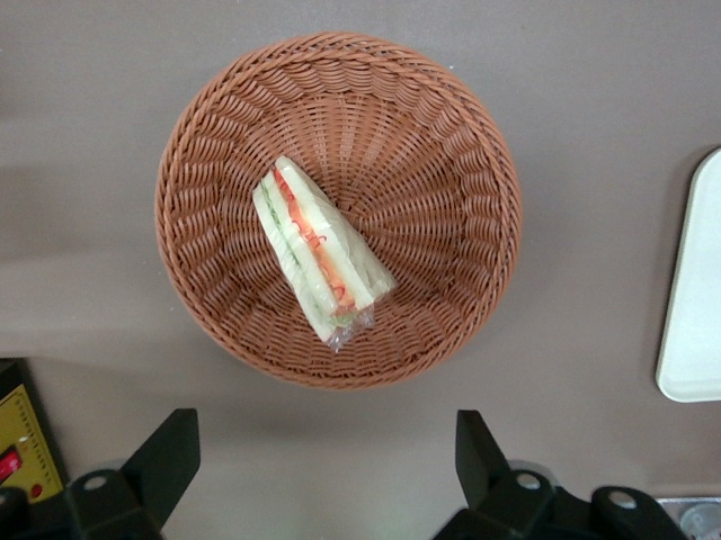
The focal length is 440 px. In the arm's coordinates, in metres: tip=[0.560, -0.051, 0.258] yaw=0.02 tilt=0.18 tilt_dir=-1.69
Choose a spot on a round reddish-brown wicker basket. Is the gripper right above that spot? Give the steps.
Round reddish-brown wicker basket: pixel (394, 137)
Going straight down, the gripper lands at: (349, 282)
Offset right in the image ≈ 0.035 m
Offset up in the image ≈ 0.090 m
Image right, in the arm's axes = (cos(yaw), sin(yaw)) = (cos(0.02), sin(0.02)) = (1.000, 0.020)
Image up, in the arm's axes = (-sin(yaw), cos(yaw)) = (-0.020, 1.000)
Move = offset right * image right + offset up * image up = 0.035 * (1.000, 0.020) + 0.090 * (-0.020, 1.000) = (0.033, 0.091) m
Target = tip + move = (0.560, -0.051) + (0.033, 0.091) = (0.593, 0.040) m
Distance to move = sqrt(0.033^2 + 0.091^2) = 0.097 m
Lined up (within 0.02 m)? 0.097 >= 0.02, so no
